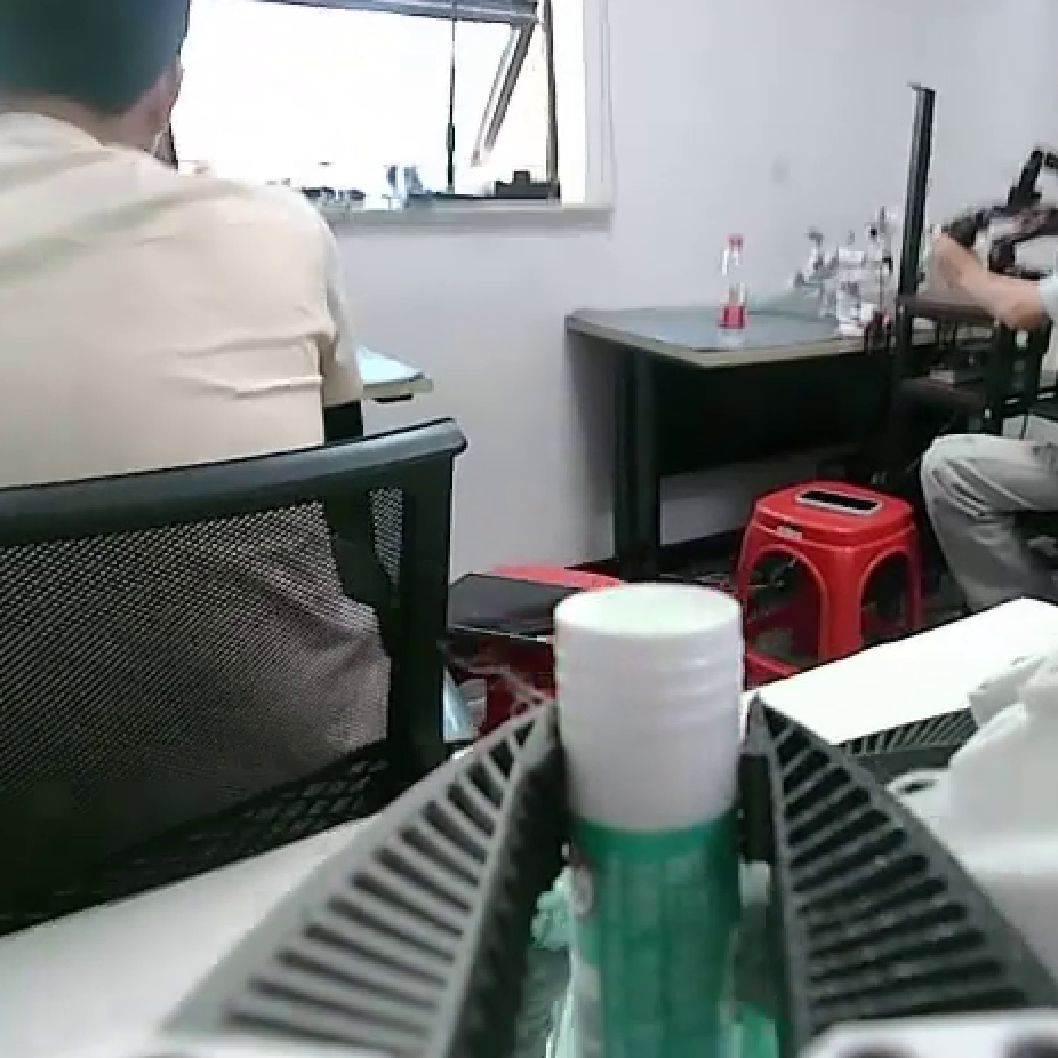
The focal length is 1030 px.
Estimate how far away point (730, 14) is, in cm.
252.1
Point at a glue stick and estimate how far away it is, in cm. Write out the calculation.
Location: (647, 656)
Edge pixels: (572, 829), (734, 829)
Apparent span = 734 - 572 = 162 px
Physical span ~ 1.9 cm
Distance from the camera = focal length * physical span / apparent span = 1030 * 1.9 / 162 = 12.1 cm
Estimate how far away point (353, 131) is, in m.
2.203
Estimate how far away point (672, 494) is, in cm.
267.9
